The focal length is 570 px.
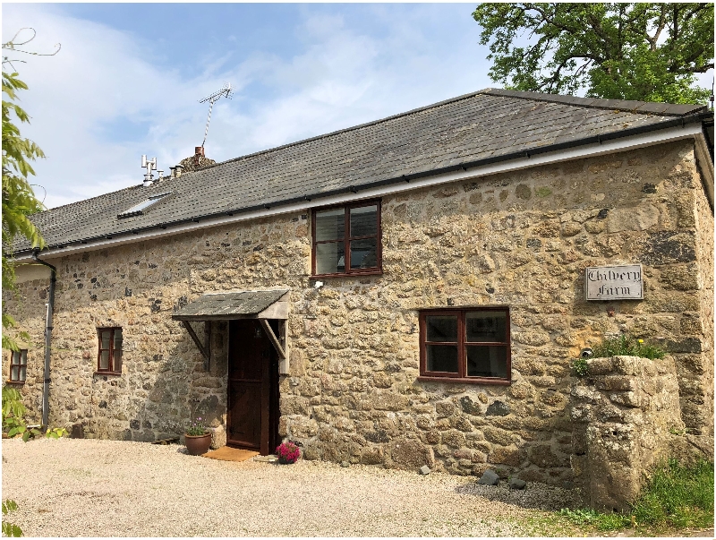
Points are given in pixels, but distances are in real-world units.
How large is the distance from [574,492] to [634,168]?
3761mm

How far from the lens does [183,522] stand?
6.04 meters

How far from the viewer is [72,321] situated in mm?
12953

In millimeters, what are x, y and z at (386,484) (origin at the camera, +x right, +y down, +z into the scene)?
(358, 2719, 7309)

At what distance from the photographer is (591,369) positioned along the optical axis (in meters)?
5.67

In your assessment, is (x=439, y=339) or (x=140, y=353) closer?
(x=439, y=339)

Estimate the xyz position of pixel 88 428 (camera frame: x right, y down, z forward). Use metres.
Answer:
(-5.71, 3.35, 12.16)

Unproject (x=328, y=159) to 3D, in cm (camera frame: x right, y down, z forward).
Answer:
(-54, -206, 1076)

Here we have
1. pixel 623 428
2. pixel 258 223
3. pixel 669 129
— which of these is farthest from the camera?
pixel 258 223

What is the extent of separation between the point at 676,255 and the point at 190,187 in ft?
35.4

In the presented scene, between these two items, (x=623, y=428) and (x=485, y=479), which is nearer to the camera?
(x=623, y=428)

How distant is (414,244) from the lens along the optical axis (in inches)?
324

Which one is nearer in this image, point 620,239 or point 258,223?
point 620,239

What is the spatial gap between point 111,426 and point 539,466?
872 cm

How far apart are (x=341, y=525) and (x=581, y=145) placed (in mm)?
5038

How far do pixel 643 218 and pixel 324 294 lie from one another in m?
4.60

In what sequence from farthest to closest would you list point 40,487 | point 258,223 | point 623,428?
1. point 258,223
2. point 40,487
3. point 623,428

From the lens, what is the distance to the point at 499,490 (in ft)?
22.1

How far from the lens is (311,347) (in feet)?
29.7

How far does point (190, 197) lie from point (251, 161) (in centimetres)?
176

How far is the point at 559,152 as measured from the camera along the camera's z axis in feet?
23.0

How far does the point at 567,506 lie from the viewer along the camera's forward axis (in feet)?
19.4

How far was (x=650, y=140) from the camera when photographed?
253 inches
